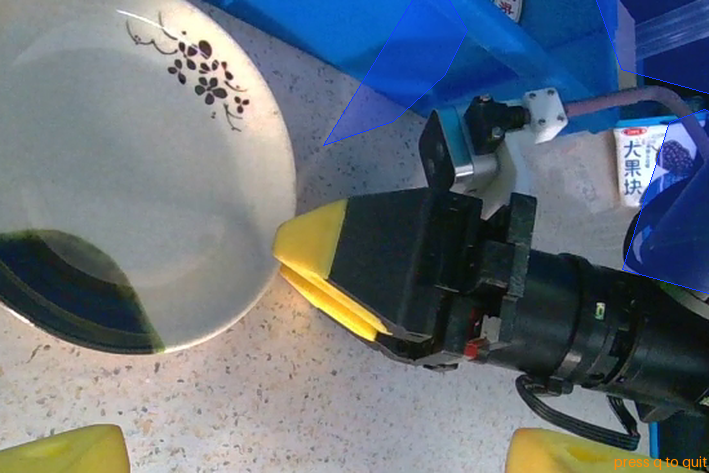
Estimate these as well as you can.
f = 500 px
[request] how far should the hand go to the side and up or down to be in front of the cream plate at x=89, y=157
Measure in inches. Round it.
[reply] 4 left / 1 up
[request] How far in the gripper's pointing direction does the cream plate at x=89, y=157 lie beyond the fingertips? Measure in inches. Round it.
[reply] 5
